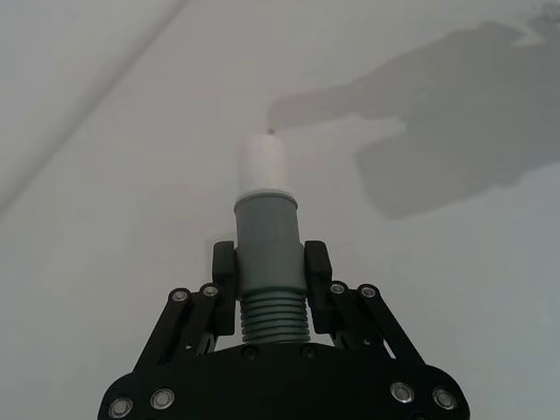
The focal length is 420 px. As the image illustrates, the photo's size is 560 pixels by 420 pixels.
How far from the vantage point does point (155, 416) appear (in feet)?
0.292

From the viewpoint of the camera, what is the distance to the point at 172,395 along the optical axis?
0.093m

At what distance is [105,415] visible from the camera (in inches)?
3.54

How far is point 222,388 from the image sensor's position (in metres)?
0.094

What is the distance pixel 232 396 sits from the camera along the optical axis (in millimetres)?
93

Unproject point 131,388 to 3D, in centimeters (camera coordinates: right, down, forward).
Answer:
(-3.5, 4.2, 9.5)

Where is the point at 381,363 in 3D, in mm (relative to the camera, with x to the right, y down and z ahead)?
(24, 37, 101)

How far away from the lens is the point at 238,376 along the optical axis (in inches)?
3.82

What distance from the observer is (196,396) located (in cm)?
9.3

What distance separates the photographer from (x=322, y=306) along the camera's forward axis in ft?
0.456

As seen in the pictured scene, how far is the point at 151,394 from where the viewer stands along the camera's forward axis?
3.70 inches
